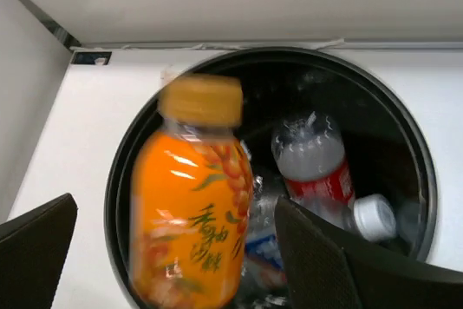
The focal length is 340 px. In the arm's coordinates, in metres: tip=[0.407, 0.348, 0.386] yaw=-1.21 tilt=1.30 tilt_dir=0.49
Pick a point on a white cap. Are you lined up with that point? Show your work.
White cap: at (374, 216)
Spot straight below the gripper: (217, 227)
Error right in the picture: about 0.091 m
Error up in the picture: about 0.020 m
Picture right, in the arm's axes = (cos(yaw), sin(yaw)) = (cos(-1.21), sin(-1.21)) = (0.353, -0.936)
Picture up, in the arm's axes = (-sin(yaw), cos(yaw)) = (0.936, 0.353)
Move = error right * picture right + error up * picture up = 0.091 * (0.353, -0.936) + 0.020 * (0.936, 0.353) = (0.051, -0.078) m
New position = tip + move = (0.407, 0.348) + (0.051, -0.078) = (0.458, 0.270) m
Length of the move = sqrt(0.051^2 + (-0.078)^2) = 0.093 m
Lined up (within 0.02 m)? 0.093 >= 0.02, so no
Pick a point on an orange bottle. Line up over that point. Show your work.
Orange bottle: at (192, 174)
Spot straight below the gripper: (217, 227)
Error right in the picture: about -0.010 m
Error up in the picture: about 0.030 m
Picture right, in the arm's axes = (cos(yaw), sin(yaw)) = (cos(-1.21), sin(-1.21)) = (0.353, -0.936)
Picture up, in the arm's axes = (-sin(yaw), cos(yaw)) = (0.936, 0.353)
Move = error right * picture right + error up * picture up = -0.010 * (0.353, -0.936) + 0.030 * (0.936, 0.353) = (0.025, 0.020) m
New position = tip + move = (0.407, 0.348) + (0.025, 0.020) = (0.432, 0.368) m
Length of the move = sqrt(0.025^2 + 0.020^2) = 0.032 m
Lined up before the move (within 0.02 m)? 0.032 >= 0.02, so no
